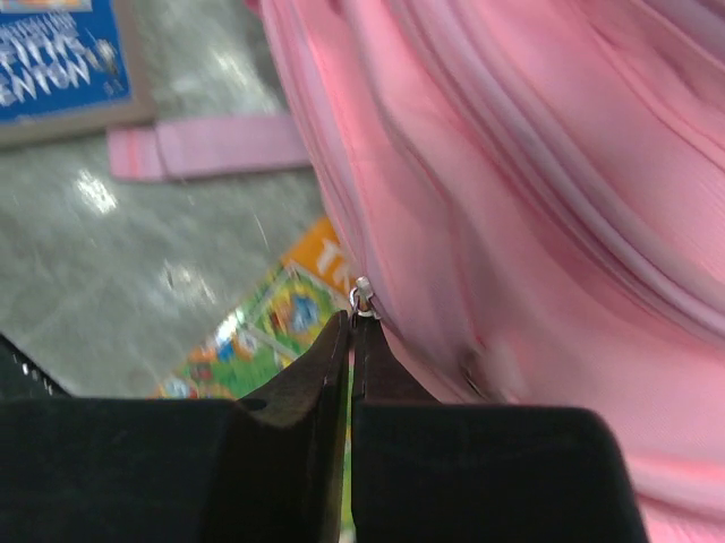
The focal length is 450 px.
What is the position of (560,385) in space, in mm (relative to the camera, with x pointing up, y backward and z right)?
(-41, -157, 67)

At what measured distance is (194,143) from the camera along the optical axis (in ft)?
0.76

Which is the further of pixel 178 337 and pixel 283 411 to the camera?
pixel 178 337

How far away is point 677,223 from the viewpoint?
158 mm

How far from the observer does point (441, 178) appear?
0.475 ft

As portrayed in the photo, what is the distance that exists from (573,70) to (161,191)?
0.645ft

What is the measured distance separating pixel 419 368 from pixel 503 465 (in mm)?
128

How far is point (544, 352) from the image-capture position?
154mm

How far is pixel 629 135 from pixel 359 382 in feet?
0.45

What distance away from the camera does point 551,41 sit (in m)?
0.15

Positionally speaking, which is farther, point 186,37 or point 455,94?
point 186,37

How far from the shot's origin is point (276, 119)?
235 mm

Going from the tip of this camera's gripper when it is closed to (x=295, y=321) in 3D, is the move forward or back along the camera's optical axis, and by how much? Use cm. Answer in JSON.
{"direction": "forward", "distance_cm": 7.1}

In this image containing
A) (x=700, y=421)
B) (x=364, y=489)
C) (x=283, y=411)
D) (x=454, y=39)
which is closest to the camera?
(x=364, y=489)

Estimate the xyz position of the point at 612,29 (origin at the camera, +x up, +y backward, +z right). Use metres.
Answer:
(0.088, -0.162, 0.089)

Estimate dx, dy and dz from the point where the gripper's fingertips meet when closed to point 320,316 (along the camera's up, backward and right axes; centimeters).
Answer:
(-0.5, -7.3, -2.0)

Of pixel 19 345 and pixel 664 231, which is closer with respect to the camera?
pixel 664 231

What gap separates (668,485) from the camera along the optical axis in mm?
163

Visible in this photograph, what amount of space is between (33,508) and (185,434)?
0.01 meters

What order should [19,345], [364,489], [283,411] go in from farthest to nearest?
[19,345] → [283,411] → [364,489]

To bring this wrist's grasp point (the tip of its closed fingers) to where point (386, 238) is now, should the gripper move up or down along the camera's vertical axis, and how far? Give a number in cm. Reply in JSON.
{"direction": "up", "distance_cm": 2.8}

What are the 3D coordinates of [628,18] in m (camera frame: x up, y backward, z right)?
(0.093, -0.162, 0.095)

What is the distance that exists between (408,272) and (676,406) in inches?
4.50

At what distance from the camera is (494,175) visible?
0.15 meters

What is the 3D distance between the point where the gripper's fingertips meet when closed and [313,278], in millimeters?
78

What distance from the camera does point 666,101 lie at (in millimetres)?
164
